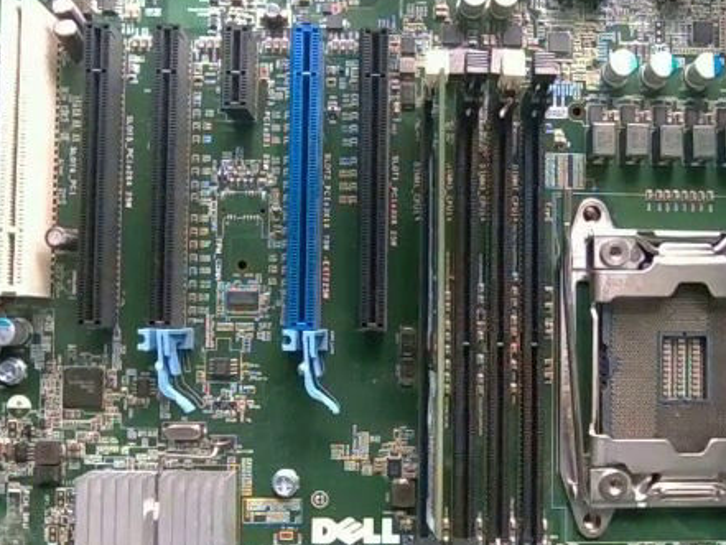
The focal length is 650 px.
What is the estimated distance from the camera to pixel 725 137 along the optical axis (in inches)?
7.68

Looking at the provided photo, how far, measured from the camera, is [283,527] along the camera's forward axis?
0.638ft

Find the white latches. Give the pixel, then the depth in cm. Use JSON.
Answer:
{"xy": [509, 68], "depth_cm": 18.5}

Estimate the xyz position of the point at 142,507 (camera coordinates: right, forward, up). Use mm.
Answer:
(-64, 189, -68)

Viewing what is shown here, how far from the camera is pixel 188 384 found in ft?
0.656

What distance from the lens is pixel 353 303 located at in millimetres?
200

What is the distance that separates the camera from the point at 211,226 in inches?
8.05

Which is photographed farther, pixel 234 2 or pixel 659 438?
pixel 234 2

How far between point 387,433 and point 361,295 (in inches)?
1.69

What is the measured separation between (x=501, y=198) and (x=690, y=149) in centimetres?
6.1

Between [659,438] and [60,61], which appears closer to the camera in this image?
[659,438]

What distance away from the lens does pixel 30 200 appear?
19.8 centimetres

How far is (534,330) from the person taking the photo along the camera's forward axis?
0.638 feet

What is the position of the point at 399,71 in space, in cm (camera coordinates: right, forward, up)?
(1.2, 20.6, 6.2)

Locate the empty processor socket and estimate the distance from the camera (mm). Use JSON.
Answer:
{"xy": [685, 356], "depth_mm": 192}

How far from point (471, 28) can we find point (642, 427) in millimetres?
135

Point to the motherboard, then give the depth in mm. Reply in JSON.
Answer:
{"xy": [244, 264], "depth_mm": 202}

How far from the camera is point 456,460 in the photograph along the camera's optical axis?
190 millimetres
